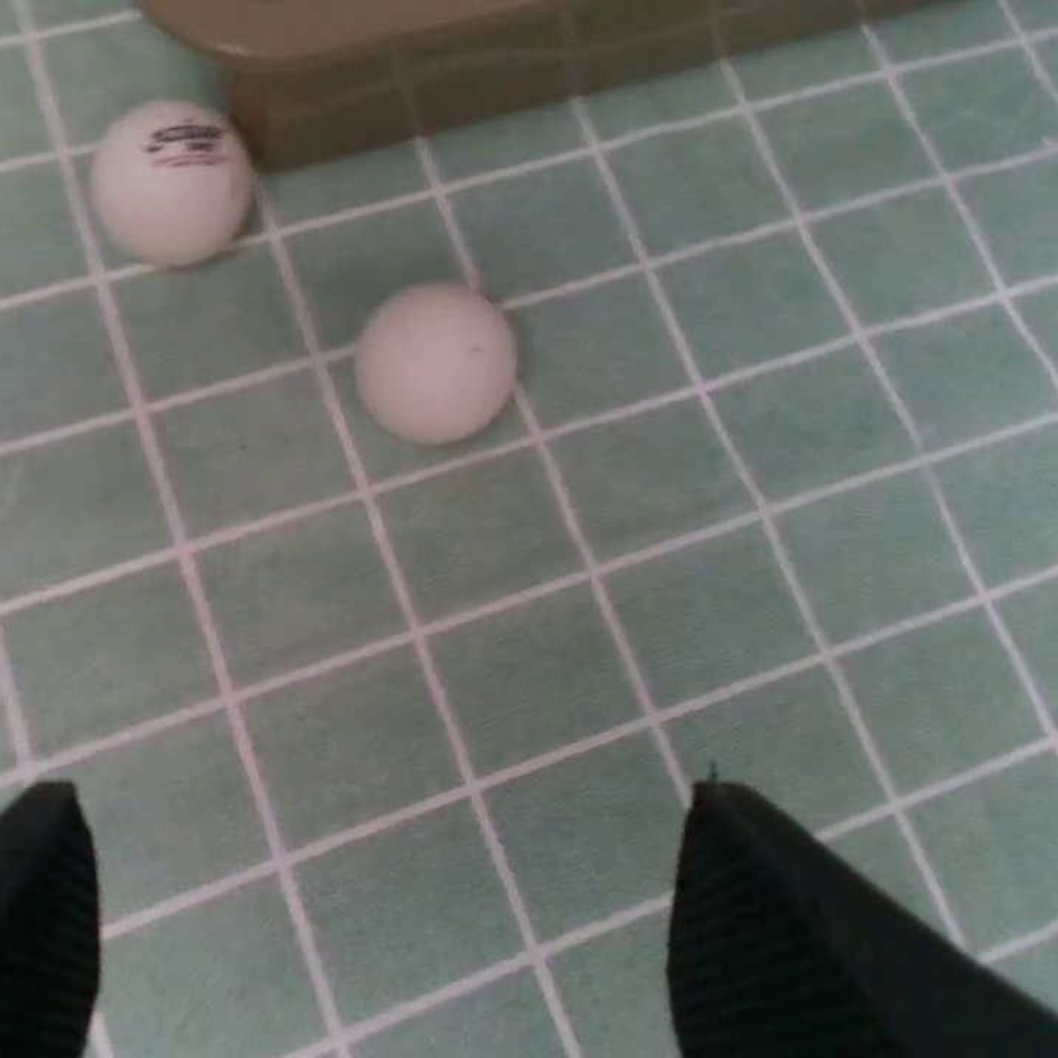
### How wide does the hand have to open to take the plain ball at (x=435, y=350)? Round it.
about 4 cm

